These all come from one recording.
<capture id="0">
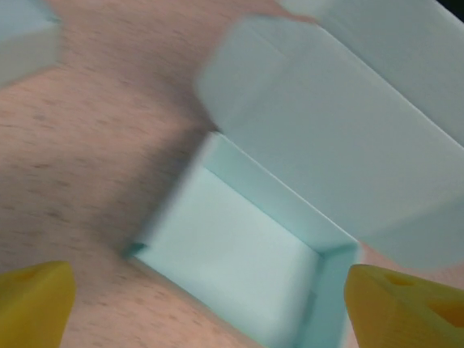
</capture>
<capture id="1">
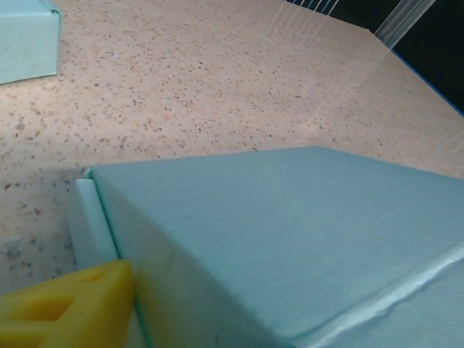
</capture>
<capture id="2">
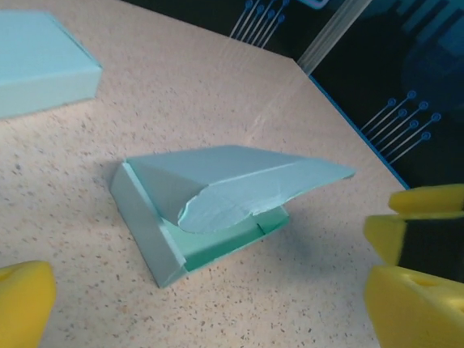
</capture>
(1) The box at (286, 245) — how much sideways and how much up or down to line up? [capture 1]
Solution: right: 19 millimeters, up: 19 millimeters
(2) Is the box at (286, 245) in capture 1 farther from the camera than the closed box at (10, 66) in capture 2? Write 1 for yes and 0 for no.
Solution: 0
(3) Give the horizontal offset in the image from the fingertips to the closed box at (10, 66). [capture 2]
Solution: left: 176 millimeters
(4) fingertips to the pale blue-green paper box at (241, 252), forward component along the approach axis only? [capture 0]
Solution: about 121 millimeters
